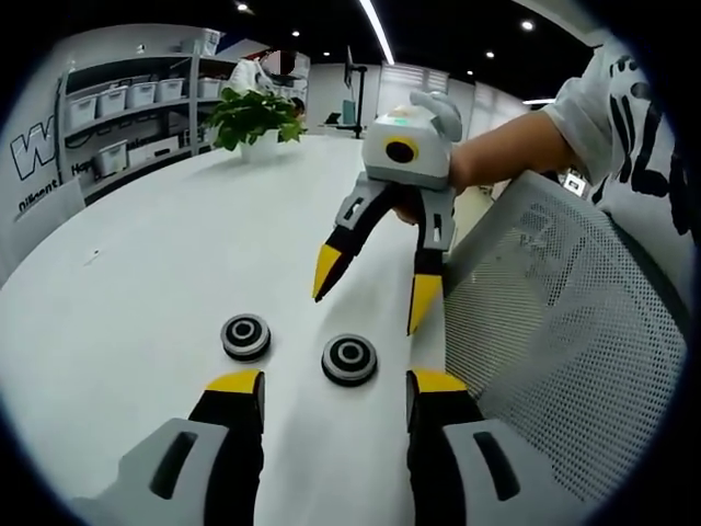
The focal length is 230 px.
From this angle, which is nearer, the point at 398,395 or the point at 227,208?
the point at 398,395

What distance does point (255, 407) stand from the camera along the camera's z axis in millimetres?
79

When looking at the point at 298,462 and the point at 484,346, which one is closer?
the point at 298,462

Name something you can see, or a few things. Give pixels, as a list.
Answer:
- mesh chair (548,297)

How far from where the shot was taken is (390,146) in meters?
0.159

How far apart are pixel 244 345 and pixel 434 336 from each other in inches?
6.84

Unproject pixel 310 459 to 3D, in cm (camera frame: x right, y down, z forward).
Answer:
(-2.2, 12.8, 11.3)

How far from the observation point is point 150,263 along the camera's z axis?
0.250m

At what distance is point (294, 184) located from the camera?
1.770 feet

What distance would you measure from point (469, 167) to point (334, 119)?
207.6cm

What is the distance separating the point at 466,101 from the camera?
3.701 metres

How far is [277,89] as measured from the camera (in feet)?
9.464

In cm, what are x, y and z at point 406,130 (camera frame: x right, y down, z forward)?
(4.6, -9.9, 14.3)

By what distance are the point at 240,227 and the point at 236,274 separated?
4.90 inches

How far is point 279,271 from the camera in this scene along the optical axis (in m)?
0.268

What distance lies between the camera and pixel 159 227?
1.094 ft

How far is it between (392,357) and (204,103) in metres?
3.000

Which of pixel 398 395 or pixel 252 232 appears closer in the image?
pixel 398 395
